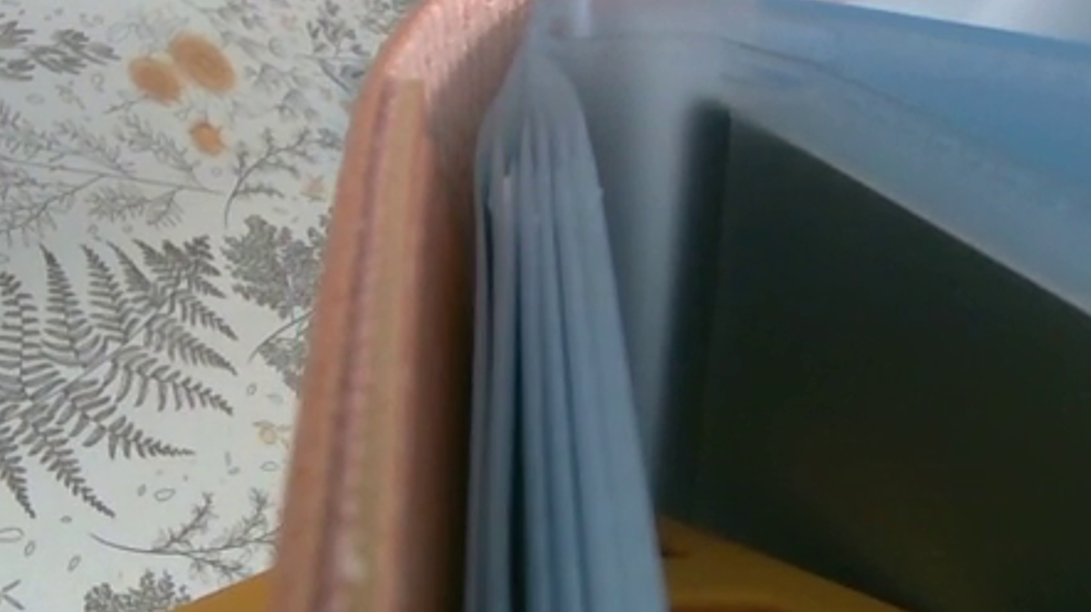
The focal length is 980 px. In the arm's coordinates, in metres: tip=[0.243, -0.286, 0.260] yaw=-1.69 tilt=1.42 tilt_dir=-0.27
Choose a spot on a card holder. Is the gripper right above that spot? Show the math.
Card holder: pixel (361, 336)
Spot straight below the gripper: (522, 549)
Gap right in the image ≈ -0.035 m
Gap up in the image ≈ -0.010 m (as if seen from straight overhead; perspective puts the point's pixel above the landing spot)
Image right, in the arm's axes = (cos(yaw), sin(yaw)) = (cos(-1.69), sin(-1.69)) = (-0.119, -0.993)
Image up, in the arm's axes = (-sin(yaw), cos(yaw)) = (0.993, -0.119)
Move = gap right · image right + gap up · image up = -0.035 · (-0.119, -0.993) + (-0.010) · (0.993, -0.119) = (-0.006, 0.036) m
Target = tip + move = (0.243, -0.286) + (-0.006, 0.036) = (0.237, -0.250) m
Length of the move = √((-0.006)² + 0.036²) = 0.036 m
Lined up (within 0.02 m)? 0.036 ≥ 0.02, so no
